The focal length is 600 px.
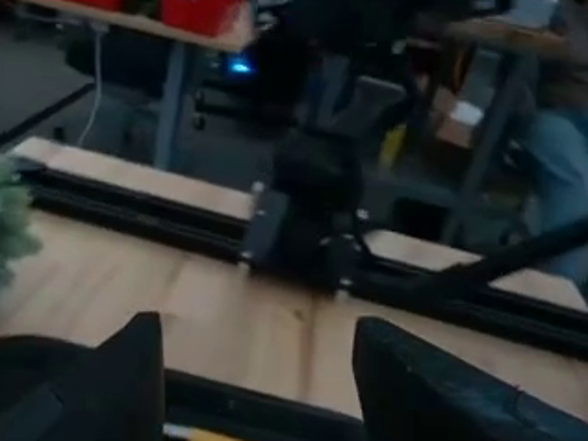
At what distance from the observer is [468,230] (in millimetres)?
2602

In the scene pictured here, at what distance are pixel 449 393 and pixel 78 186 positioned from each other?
69.2 centimetres

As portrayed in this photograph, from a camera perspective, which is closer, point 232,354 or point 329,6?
point 329,6

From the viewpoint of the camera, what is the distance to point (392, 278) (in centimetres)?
67.9

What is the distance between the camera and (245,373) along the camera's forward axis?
515 mm

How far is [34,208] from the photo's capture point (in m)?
0.66

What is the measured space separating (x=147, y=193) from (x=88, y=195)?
0.07m

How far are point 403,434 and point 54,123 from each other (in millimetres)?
3404

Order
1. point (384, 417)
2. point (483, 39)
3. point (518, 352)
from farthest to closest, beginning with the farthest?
point (483, 39)
point (518, 352)
point (384, 417)

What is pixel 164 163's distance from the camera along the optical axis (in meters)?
2.72

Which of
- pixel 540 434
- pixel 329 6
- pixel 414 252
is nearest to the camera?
pixel 540 434

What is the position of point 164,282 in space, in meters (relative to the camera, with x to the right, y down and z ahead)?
(-0.133, 0.064, 0.602)

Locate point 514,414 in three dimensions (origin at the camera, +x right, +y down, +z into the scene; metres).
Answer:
(0.025, 0.022, 0.072)

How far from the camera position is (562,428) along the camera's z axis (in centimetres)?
6.9

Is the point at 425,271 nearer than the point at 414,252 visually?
Yes

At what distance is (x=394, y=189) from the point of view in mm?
2337

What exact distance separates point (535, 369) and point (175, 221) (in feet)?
1.36

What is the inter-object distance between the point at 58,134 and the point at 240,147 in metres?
1.01

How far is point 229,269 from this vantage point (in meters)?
0.66

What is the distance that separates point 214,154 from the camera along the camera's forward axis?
3.27 metres

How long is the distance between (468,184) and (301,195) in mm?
1823

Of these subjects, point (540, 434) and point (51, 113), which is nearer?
point (540, 434)

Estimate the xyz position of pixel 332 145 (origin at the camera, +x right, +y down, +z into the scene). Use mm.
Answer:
(36, -73, 603)
